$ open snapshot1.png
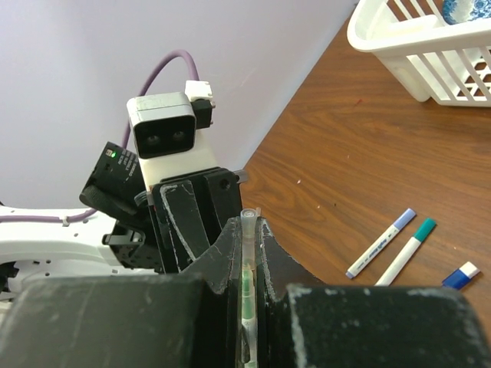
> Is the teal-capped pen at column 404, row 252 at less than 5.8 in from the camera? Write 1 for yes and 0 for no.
0
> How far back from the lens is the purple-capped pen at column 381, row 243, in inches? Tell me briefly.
The depth is 15.7 in.
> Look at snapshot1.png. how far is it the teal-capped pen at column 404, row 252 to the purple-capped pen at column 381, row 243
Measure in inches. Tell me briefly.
It's about 1.3 in.
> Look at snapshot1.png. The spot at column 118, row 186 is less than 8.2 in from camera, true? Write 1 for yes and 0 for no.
0
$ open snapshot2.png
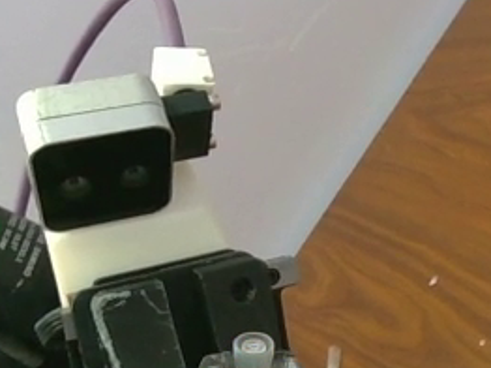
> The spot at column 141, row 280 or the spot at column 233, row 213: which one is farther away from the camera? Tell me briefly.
The spot at column 233, row 213 is more distant.
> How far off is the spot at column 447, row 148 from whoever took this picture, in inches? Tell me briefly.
It's about 26.4 in away.
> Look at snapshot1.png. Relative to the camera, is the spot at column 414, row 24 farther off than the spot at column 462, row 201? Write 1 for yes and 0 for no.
1
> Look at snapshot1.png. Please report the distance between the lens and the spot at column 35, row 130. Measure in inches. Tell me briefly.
23.6 in.
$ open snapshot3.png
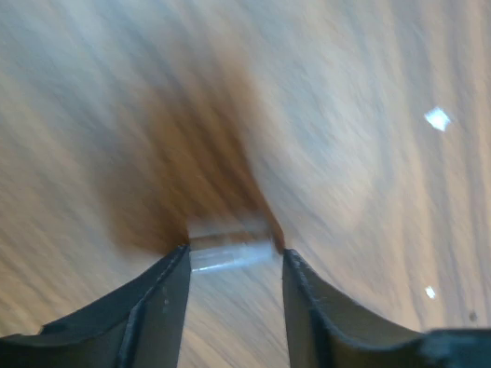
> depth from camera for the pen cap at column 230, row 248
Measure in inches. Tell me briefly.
Roughly 5.9 in from the viewpoint.
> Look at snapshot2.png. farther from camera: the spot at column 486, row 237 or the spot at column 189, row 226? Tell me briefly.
My answer is the spot at column 486, row 237.
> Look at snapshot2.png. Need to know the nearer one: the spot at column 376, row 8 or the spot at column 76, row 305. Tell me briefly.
That would be the spot at column 76, row 305.
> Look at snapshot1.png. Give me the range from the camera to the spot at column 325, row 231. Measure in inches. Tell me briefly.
Approximately 19.2 in.
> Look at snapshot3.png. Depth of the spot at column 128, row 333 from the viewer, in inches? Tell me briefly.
2.9 in.
